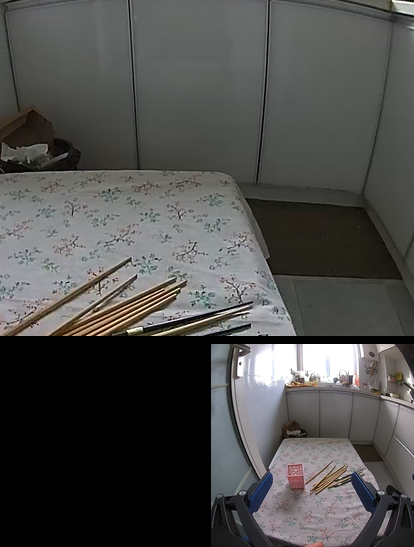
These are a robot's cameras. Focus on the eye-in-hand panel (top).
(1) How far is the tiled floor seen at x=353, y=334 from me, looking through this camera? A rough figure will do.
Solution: about 84 cm
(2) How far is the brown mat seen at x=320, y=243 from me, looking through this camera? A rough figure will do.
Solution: about 118 cm
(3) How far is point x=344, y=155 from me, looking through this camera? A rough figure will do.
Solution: about 126 cm
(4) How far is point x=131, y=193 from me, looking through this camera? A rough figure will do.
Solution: about 75 cm
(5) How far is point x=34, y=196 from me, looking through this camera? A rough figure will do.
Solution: about 73 cm
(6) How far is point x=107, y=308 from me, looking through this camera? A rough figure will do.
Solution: about 48 cm
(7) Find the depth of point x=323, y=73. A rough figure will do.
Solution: about 114 cm
